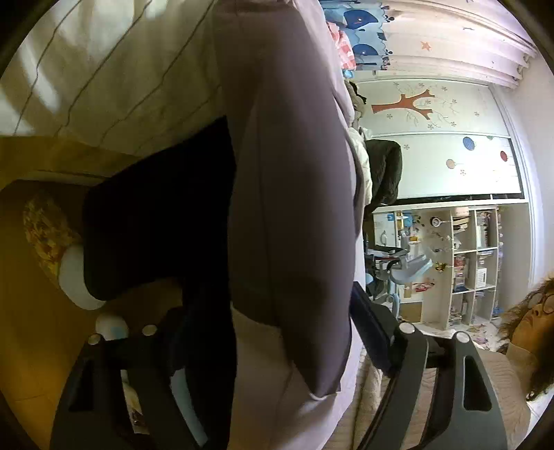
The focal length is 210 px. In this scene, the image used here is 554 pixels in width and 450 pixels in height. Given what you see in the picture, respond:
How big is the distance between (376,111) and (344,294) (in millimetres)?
1915

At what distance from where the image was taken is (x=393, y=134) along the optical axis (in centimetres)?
142.3

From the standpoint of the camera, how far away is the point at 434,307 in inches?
59.35

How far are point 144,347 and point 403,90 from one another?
213.5 centimetres

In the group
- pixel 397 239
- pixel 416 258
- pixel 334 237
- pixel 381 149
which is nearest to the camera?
pixel 334 237

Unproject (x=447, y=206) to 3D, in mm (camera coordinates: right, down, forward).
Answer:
(1318, -192, 1265)

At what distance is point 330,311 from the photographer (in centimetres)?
7.9

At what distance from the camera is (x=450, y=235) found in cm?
141.5

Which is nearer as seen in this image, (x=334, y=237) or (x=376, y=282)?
(x=334, y=237)

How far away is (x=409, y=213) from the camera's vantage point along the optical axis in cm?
157.9

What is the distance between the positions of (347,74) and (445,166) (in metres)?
1.032

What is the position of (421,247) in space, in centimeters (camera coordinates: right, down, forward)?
(130.5, 14.6, 162.5)

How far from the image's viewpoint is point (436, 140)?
125.3 centimetres

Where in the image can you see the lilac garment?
[294, 193]

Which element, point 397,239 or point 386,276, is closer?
point 386,276

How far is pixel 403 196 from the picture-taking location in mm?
1433

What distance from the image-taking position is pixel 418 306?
63.05 inches

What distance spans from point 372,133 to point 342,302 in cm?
181.7

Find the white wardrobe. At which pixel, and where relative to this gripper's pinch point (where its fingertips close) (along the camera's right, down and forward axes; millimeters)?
(433, 138), offset (1258, -783, 1136)
